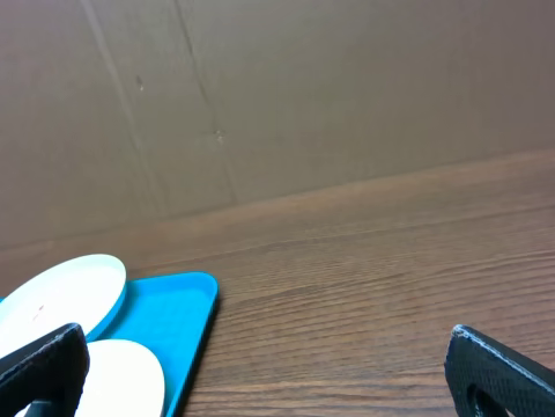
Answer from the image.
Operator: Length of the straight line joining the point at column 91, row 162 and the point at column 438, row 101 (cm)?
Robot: around 58.8cm
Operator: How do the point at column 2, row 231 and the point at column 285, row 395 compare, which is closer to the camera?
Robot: the point at column 285, row 395
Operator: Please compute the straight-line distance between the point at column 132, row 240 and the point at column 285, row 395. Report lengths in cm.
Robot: around 43.8cm
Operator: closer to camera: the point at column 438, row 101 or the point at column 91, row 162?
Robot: the point at column 438, row 101
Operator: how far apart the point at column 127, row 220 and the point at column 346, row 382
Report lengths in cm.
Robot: around 54.5cm
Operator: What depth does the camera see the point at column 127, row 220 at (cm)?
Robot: around 70.7cm
